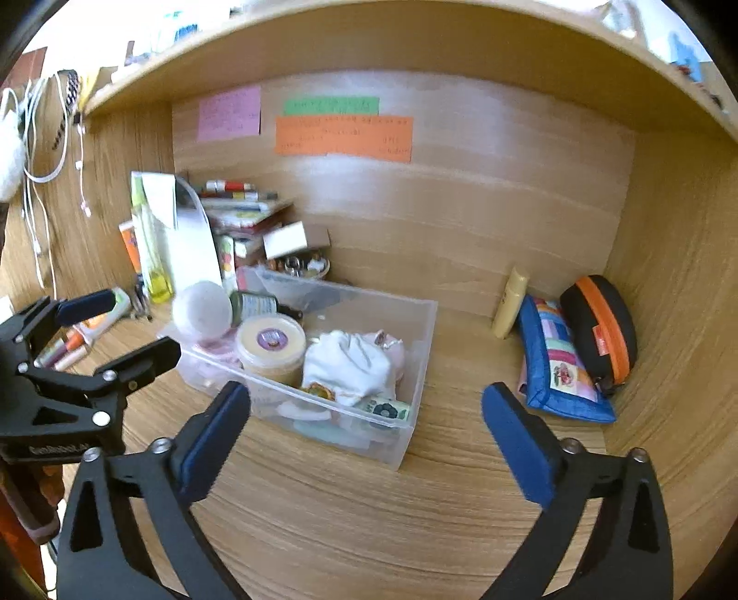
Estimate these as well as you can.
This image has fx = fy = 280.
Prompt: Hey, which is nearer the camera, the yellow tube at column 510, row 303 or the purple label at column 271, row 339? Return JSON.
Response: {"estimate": "purple label"}

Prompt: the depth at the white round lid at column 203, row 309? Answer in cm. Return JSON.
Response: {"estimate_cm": 25.9}

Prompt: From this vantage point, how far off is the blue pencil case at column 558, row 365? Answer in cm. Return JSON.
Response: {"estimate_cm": 24.5}

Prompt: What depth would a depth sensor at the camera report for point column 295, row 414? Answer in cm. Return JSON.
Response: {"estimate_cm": 21.7}

